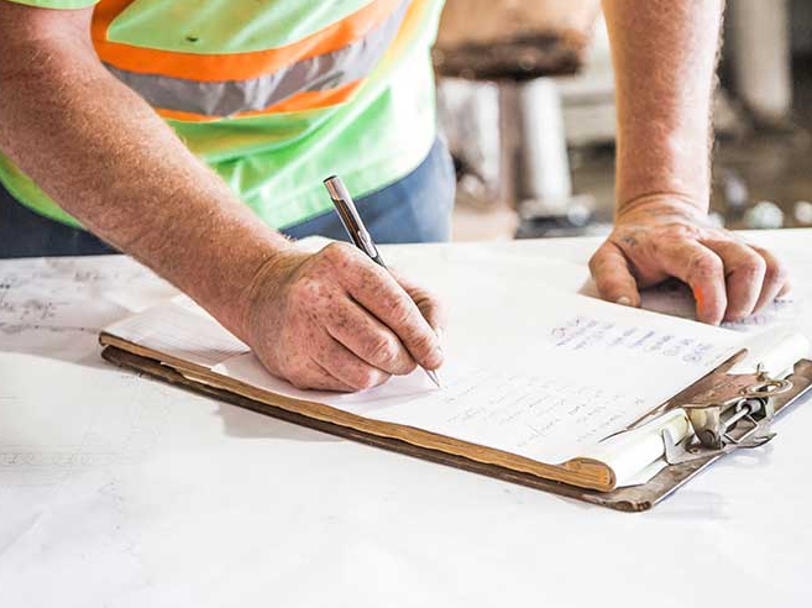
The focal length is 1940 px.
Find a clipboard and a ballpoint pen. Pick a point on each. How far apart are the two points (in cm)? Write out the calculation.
Clipboard: at (674, 444), depth ≈ 92.7 cm
Ballpoint pen: at (360, 232), depth ≈ 105.1 cm
Offset across the image ≈ 18.1 cm
Depth offset = 105.1 - 92.7 = 12.4 cm
Total distance = √(offset across the image² + depth offset²) = √(18.1² + 12.4²) = 21.9 cm
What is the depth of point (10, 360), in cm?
107.6
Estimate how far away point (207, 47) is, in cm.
117.4
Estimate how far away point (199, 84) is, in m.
1.201
